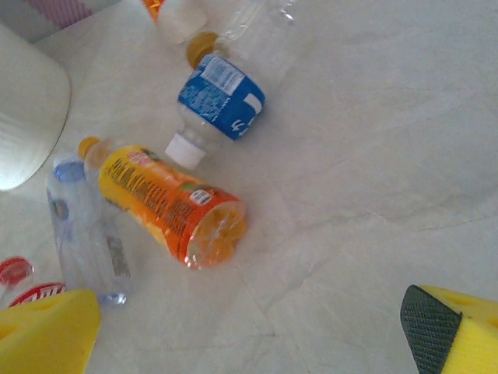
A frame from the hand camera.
shift to point the jaws at the blue-labelled bottle at column 220, row 97 (meters; count right and up as positive): (-0.021, +0.031)
side offset from the gripper to the orange-labelled bottle at column 175, row 206 (meters; positive means right): -0.052
forward distance from the fingertips along the approach axis to the orange-labelled bottle at column 175, row 206 (meters): 0.121
